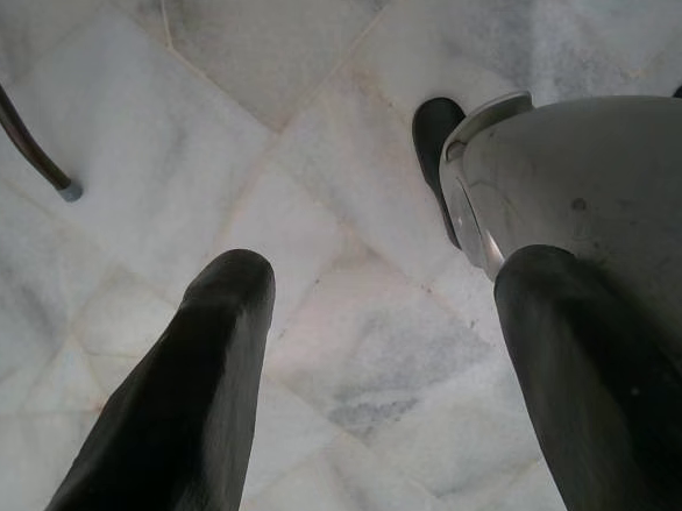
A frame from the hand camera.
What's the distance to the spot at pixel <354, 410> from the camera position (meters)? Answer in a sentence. The z-distance from the camera to the spot at pixel <354, 410> is 0.662 meters.
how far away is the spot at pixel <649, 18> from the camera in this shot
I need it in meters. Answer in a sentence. The spot at pixel <649, 18> has a depth from the camera of 0.496 meters.
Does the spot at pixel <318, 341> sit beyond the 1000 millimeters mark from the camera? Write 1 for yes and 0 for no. 0
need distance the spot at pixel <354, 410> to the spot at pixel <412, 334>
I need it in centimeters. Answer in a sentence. The spot at pixel <354, 410> and the spot at pixel <412, 334> sit about 14.2 centimeters from each other.
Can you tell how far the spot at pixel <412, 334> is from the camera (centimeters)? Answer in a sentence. The spot at pixel <412, 334> lies at roughly 62.3 centimeters from the camera.
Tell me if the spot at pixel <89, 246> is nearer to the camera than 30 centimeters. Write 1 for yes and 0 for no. 0
